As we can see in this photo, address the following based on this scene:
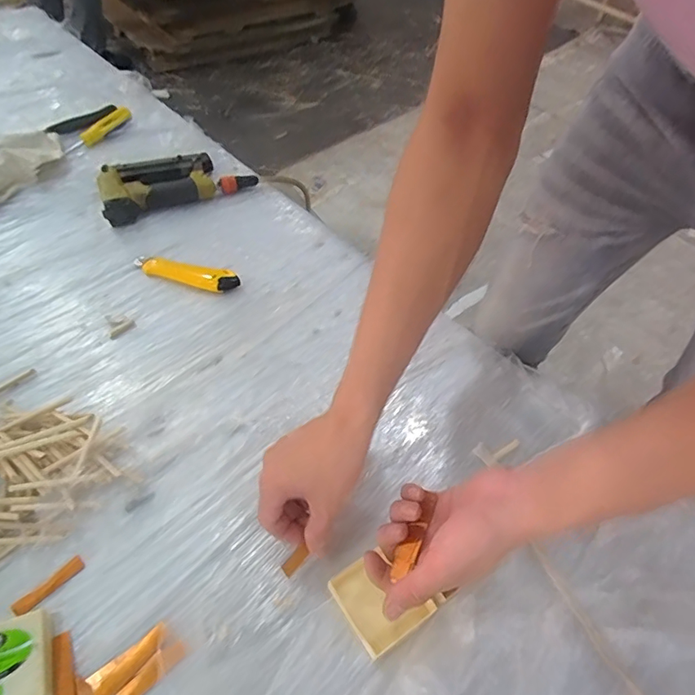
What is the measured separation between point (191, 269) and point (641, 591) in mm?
663

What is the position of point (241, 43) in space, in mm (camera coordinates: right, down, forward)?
(-511, -1448, 2406)

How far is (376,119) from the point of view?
2.18 metres

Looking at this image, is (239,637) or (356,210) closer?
(239,637)

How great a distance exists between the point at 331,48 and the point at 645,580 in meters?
2.76

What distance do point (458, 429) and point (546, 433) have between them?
10.5cm

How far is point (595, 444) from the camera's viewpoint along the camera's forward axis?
0.34 meters

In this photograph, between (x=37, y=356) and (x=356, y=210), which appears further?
(x=356, y=210)

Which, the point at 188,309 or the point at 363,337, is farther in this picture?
the point at 188,309

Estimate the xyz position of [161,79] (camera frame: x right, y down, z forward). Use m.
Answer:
(-0.812, -1.166, 2.185)

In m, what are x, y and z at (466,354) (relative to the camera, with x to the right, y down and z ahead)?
(0.159, 0.010, 0.657)

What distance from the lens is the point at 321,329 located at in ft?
2.17

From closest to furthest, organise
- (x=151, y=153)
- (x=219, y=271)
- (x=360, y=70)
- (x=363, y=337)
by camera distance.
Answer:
(x=363, y=337) → (x=219, y=271) → (x=151, y=153) → (x=360, y=70)

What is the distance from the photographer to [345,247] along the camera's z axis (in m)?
0.78

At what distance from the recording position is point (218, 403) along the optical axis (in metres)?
0.57

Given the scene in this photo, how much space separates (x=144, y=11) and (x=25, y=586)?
2267mm

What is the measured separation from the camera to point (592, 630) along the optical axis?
432 millimetres

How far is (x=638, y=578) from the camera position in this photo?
18.47 inches

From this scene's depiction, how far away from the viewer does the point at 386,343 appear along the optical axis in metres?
0.39

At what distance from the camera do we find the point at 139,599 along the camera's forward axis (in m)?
0.43

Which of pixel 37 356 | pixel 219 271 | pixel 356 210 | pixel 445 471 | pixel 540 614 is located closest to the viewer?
pixel 540 614

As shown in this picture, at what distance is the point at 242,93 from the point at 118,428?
2134mm

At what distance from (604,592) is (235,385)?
1.456 feet
